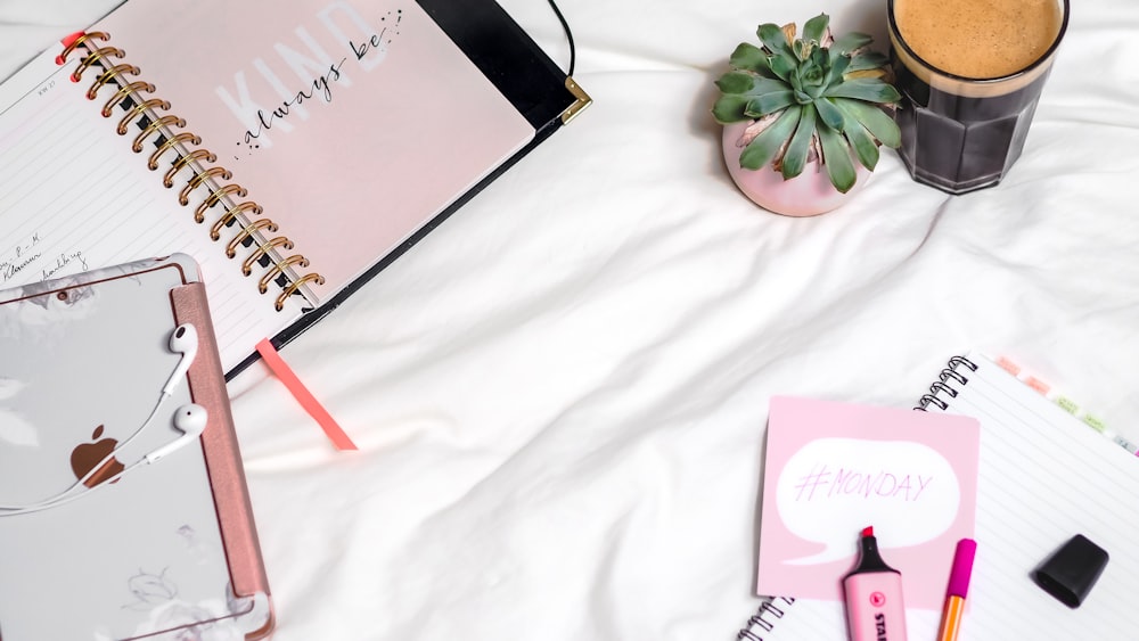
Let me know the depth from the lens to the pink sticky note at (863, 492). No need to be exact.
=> 70 centimeters
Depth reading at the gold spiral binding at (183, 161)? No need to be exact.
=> 74 centimeters
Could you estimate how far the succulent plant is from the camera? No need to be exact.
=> 68 centimeters
